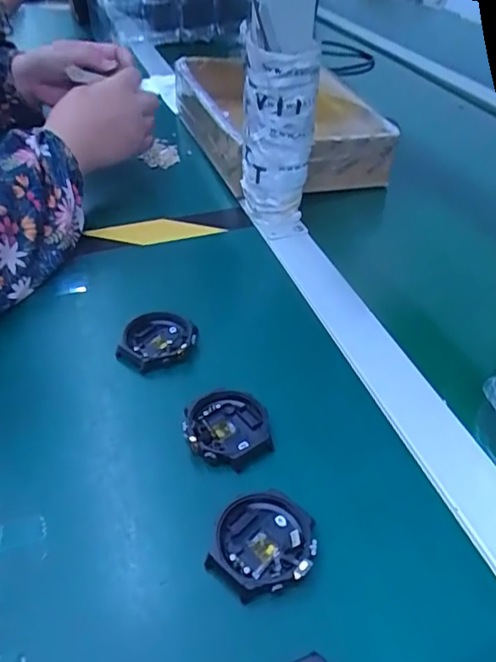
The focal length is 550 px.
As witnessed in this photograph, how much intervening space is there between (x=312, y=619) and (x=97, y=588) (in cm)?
10.3

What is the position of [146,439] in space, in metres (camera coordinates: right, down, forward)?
(-0.062, 0.066, 0.332)

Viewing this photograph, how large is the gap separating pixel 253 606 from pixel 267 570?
1.7 cm

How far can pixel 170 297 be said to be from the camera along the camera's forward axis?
0.487 metres

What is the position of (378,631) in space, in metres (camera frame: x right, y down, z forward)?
(0.061, 0.141, 0.257)

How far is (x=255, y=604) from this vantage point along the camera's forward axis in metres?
0.260

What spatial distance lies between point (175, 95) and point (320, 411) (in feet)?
1.665

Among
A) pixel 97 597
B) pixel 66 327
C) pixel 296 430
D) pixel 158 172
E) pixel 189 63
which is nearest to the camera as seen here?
pixel 97 597

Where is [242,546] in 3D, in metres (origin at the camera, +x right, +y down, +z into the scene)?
(-0.003, 0.109, 0.278)

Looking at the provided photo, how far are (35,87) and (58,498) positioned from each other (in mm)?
536

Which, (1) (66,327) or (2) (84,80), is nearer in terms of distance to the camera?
(1) (66,327)

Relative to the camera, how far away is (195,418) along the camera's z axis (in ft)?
1.096

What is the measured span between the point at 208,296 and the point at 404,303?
31.1 cm

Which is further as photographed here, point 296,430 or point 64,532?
point 296,430

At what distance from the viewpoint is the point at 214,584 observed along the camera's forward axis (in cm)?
26.6

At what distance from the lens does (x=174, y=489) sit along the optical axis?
307 millimetres

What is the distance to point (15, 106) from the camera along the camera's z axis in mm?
687

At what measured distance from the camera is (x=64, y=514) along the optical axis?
292 mm

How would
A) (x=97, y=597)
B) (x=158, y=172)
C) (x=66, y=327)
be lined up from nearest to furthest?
(x=97, y=597) → (x=66, y=327) → (x=158, y=172)

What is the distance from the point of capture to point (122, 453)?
0.323 metres

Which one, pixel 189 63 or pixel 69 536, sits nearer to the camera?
pixel 69 536

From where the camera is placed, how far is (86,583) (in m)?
0.265

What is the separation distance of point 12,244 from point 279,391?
273mm
